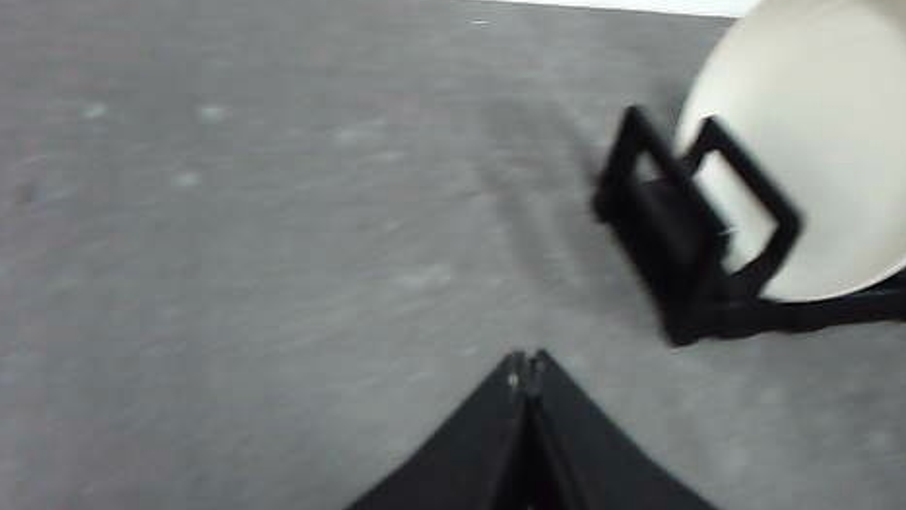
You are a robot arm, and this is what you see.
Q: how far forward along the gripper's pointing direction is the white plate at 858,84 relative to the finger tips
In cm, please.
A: 38.8 cm
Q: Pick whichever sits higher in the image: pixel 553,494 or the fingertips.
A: the fingertips
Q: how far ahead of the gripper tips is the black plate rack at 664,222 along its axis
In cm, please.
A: 34.3 cm
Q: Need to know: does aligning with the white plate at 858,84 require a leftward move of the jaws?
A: nope
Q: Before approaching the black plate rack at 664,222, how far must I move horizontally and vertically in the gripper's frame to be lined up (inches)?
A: 3.0 in right; 4.4 in down
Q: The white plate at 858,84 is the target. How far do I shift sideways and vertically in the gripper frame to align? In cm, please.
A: 19.2 cm right; 4.3 cm down
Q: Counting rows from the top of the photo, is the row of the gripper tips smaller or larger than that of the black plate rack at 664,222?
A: larger
